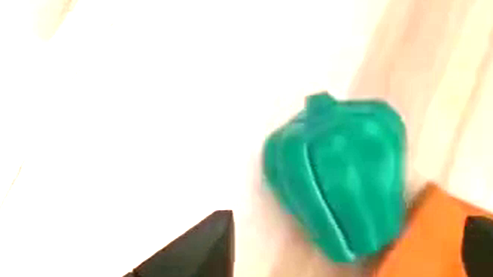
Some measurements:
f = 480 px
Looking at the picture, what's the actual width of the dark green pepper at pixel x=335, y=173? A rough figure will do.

Approx. 5 cm

